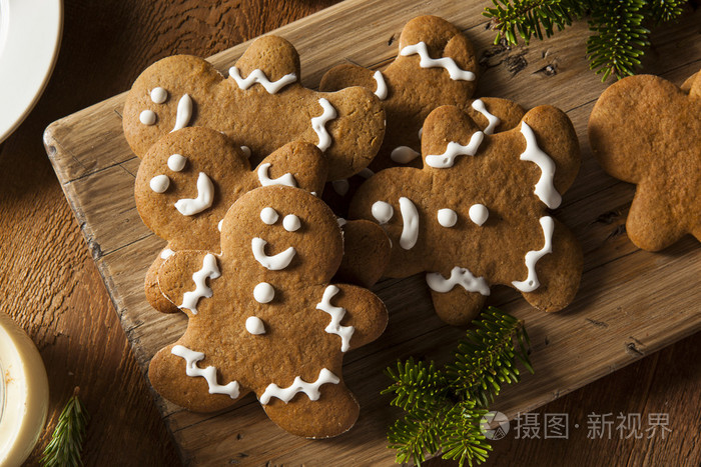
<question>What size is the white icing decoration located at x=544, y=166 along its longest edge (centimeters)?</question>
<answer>I'd put the white icing decoration located at x=544, y=166 at 3.4 cm.</answer>
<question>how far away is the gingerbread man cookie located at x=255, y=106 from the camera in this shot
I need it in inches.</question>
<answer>Around 14.8 in.</answer>
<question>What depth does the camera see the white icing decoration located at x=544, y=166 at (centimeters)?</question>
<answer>36.7 cm from the camera.</answer>
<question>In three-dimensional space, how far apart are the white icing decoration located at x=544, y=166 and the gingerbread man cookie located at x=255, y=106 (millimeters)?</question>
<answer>Roughly 113 mm in a straight line.</answer>
